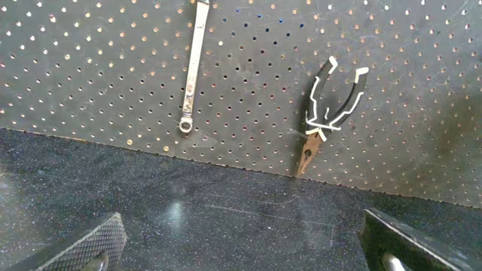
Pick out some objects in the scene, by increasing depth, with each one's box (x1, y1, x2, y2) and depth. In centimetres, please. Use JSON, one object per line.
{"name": "gray perforated metal sheet", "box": [0, 0, 482, 207], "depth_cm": 30.6}
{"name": "silver metal wrench", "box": [179, 0, 209, 133], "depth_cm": 32.9}
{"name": "black needle-nose pliers", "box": [296, 56, 369, 177], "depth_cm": 33.4}

